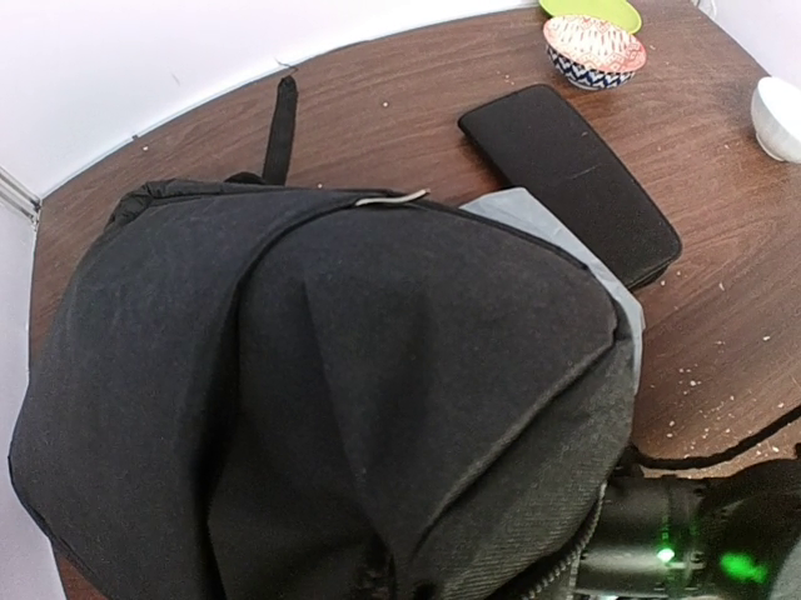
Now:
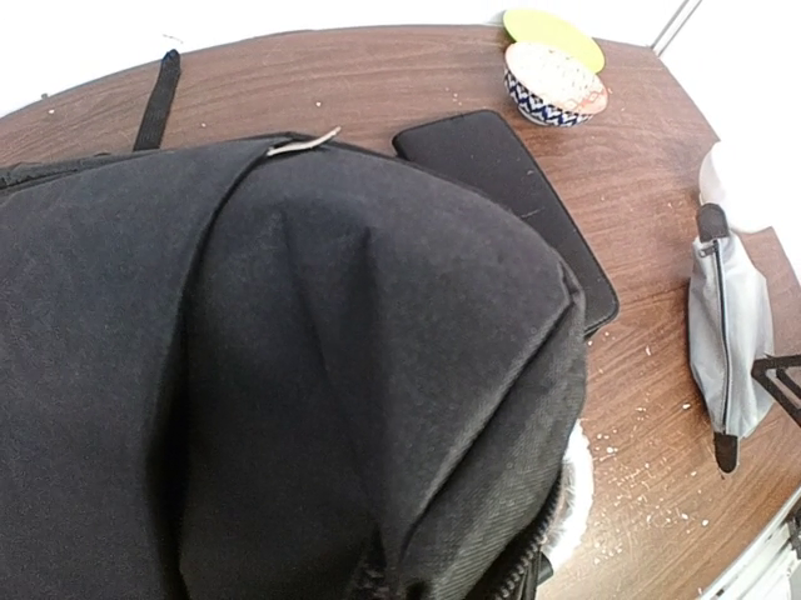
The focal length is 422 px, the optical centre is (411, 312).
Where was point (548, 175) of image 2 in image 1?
[603, 135]
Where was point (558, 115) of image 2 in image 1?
[602, 77]
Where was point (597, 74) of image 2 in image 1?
[635, 33]
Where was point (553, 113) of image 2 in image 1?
[597, 76]
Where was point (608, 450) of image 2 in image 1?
[692, 383]
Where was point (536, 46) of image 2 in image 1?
[571, 18]
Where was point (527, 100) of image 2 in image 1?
[571, 69]
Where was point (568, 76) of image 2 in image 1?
[607, 40]
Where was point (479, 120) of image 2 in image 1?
[530, 94]
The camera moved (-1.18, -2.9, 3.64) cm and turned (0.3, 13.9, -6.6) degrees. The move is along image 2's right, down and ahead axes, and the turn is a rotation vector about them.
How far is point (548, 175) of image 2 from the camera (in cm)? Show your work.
In image 1: (603, 135)
Lens distortion: too large to triangulate
Depth ≈ 38.8 cm
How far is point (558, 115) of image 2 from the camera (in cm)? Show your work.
In image 1: (602, 77)
Lens distortion: too large to triangulate
Depth ≈ 36.3 cm
